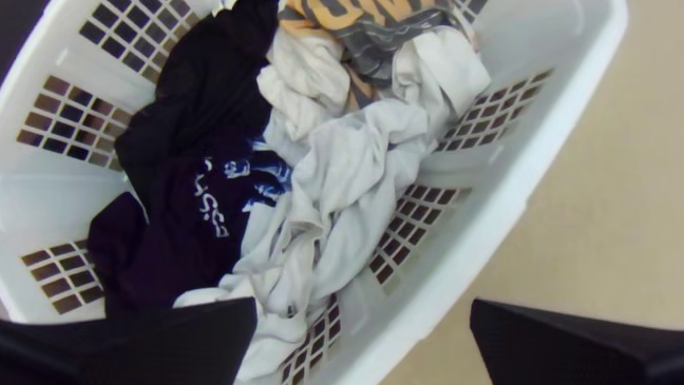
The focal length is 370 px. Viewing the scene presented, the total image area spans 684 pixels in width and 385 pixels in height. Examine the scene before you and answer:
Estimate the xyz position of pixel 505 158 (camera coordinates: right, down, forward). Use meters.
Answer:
(0.105, -0.023, 0.219)

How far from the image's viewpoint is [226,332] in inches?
3.41

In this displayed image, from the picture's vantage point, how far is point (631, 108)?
214 millimetres

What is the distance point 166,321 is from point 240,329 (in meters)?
0.03

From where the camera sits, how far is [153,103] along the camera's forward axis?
0.41 metres

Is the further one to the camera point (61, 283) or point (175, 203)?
point (175, 203)

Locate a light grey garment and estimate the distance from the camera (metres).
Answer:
(345, 178), 0.323 metres

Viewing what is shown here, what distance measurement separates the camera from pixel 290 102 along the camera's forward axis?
401 millimetres

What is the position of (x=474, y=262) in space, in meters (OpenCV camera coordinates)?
(0.077, 0.040, 0.199)

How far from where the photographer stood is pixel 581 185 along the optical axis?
213mm

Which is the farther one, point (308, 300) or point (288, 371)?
point (308, 300)

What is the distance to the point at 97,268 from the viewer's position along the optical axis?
32.5cm

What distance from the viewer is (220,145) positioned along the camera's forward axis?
41.4 centimetres

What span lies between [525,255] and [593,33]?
18.4 centimetres

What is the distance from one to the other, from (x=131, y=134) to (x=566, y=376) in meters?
0.48

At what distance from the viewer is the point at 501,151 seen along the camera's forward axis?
0.23 meters

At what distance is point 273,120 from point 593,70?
1.086 feet

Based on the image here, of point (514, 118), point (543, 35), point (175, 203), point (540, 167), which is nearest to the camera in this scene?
point (540, 167)
